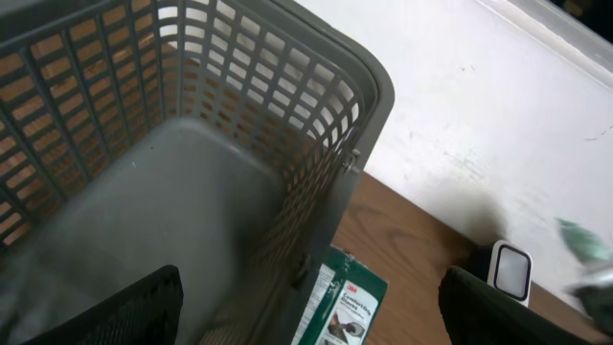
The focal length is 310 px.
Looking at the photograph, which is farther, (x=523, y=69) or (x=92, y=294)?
(x=523, y=69)

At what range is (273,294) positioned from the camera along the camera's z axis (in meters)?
0.187

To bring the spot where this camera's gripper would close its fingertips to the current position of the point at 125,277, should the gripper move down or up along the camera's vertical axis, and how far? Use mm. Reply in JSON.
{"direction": "down", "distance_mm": 98}

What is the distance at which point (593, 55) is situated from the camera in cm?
37.1

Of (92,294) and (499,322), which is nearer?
(499,322)

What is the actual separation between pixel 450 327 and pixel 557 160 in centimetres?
50.8

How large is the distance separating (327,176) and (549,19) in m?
0.342

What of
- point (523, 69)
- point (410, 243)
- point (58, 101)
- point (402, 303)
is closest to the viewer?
point (58, 101)

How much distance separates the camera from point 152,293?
8.0 cm

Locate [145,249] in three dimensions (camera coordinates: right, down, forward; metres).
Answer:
(-0.218, 0.103, 0.412)

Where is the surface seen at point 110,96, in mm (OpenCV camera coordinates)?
(-234, -90, 365)

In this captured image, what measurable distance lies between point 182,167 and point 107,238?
0.140m

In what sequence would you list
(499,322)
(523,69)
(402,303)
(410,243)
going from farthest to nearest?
(410,243), (402,303), (523,69), (499,322)

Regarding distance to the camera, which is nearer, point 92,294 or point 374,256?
point 92,294

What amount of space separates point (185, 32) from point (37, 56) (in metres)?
0.177

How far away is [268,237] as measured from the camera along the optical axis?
1.440 ft

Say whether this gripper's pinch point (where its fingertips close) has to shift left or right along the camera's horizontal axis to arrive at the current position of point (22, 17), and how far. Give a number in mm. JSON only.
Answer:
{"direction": "left", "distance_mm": 221}

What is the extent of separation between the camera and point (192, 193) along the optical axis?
18.54 inches

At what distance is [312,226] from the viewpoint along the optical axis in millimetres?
224

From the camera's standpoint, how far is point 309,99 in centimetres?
40.8

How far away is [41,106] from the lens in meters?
0.293

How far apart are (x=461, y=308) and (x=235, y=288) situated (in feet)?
1.264

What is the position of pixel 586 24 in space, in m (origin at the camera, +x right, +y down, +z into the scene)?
(0.342, -0.182, 0.380)

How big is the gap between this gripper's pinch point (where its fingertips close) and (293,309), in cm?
9.3

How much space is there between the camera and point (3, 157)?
287 millimetres

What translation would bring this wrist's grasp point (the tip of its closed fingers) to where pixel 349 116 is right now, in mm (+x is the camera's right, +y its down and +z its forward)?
(48, -100, 271)

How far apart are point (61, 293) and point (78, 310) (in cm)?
2.8
